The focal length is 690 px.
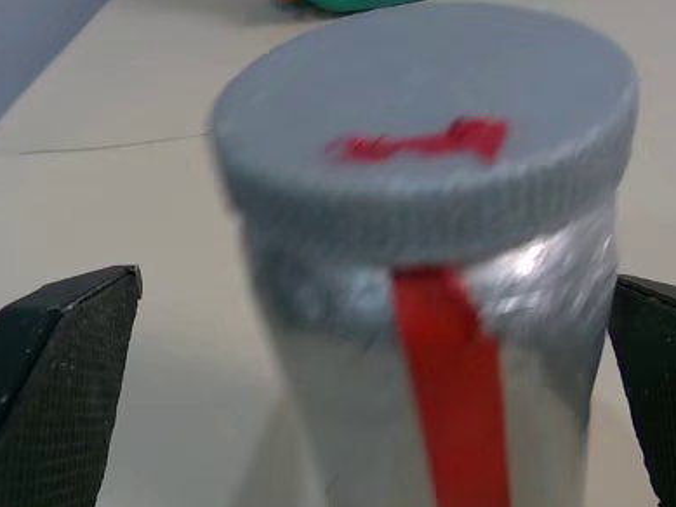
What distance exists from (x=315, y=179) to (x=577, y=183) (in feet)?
0.084

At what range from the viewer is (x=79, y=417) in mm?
76

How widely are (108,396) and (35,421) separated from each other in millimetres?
20

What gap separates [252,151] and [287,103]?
11 mm

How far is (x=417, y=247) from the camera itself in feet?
0.215

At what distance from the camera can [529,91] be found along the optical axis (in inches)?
2.91

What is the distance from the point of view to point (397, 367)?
73 millimetres

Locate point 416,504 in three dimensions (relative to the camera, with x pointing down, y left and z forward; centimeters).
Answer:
(3.2, -1.0, 8.6)

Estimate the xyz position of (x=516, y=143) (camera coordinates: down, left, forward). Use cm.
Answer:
(-1.0, -1.7, 6.5)

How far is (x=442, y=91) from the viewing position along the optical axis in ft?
0.252

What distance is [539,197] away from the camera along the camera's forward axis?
6.5 cm

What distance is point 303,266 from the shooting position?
0.237 feet

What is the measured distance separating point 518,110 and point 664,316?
0.033m

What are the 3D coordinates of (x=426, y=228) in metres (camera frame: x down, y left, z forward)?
(-0.002, -0.008, 0.064)

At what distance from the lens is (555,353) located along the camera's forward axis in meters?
0.079

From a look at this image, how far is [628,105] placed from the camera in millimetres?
79

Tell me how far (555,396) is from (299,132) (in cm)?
4.4

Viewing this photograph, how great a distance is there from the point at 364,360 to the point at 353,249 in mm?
14
